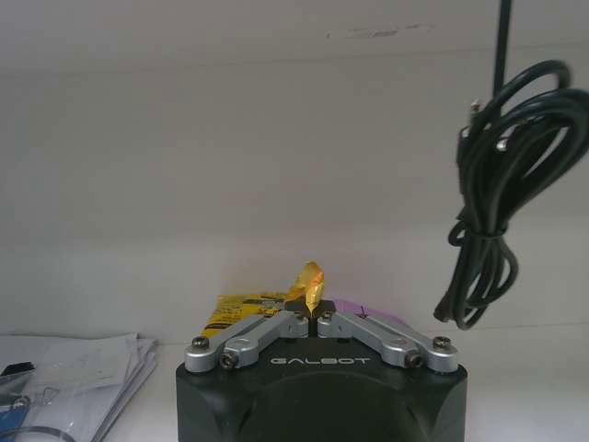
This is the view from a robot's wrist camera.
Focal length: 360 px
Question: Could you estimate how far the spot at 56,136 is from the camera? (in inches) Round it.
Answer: 17

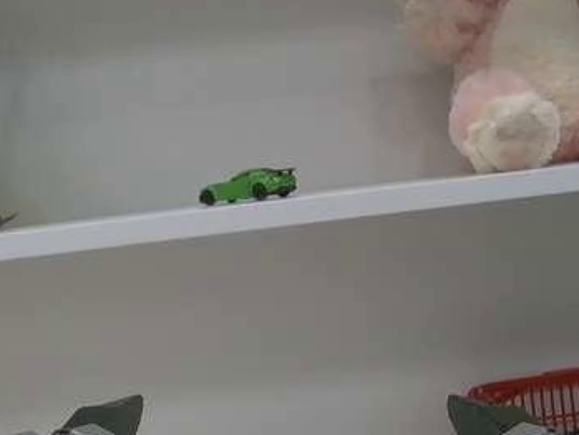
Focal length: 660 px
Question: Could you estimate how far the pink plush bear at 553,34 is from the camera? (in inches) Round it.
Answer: 23

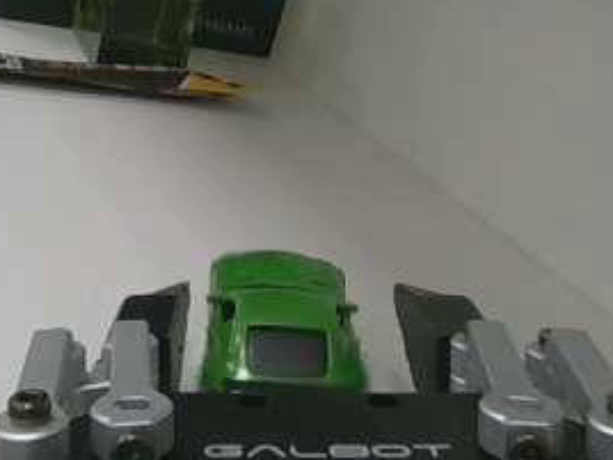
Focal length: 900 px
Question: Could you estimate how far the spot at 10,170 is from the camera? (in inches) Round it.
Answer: 12

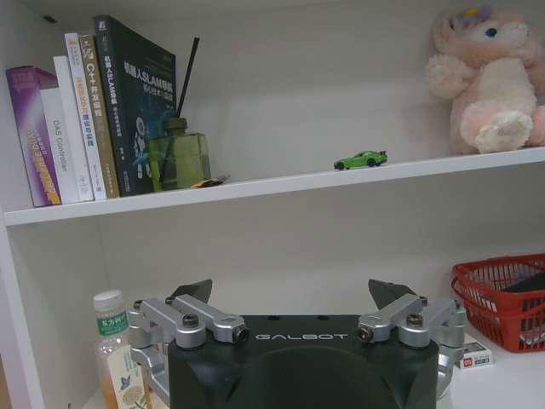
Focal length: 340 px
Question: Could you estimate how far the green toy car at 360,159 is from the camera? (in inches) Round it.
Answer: 20

